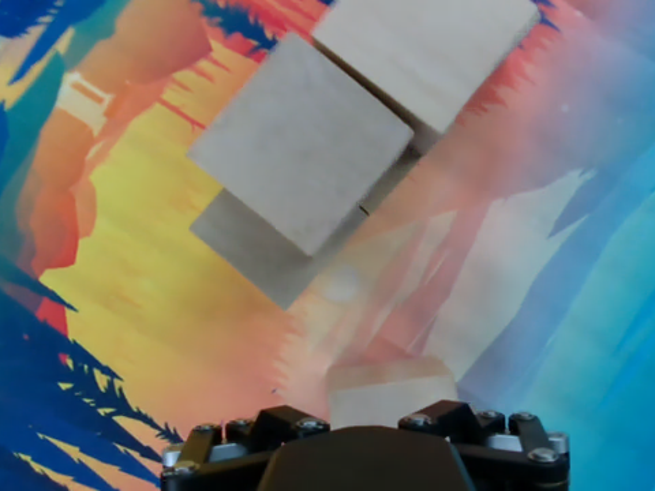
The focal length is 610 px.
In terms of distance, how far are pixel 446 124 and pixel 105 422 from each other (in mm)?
245

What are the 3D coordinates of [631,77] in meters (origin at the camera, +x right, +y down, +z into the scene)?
(0.172, -0.096, 0.342)

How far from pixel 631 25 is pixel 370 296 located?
213 mm

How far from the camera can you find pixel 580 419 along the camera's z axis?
33.8cm

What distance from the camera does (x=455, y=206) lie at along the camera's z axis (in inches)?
13.48

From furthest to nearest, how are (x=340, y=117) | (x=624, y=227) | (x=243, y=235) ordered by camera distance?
(x=624, y=227), (x=243, y=235), (x=340, y=117)

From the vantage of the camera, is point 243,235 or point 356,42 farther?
point 243,235

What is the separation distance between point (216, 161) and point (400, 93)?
0.234 ft

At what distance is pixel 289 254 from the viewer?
28.3cm

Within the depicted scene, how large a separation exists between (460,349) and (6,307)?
9.77 inches

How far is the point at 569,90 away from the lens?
34.2 centimetres

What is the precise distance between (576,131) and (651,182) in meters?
0.052

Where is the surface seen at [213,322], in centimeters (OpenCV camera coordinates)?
(-6.2, 4.2, 34.3)

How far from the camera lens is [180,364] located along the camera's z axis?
0.343 meters

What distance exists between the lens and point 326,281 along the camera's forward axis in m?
0.342

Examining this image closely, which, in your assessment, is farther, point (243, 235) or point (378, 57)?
point (243, 235)

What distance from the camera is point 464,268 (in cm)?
34.1

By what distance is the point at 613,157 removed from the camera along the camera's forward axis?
13.44 inches

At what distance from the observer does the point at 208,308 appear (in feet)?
1.125

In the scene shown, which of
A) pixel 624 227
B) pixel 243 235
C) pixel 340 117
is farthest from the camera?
pixel 624 227

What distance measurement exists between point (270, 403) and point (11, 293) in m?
0.151

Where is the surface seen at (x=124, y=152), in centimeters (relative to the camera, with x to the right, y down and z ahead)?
(-11.0, -5.1, 34.5)
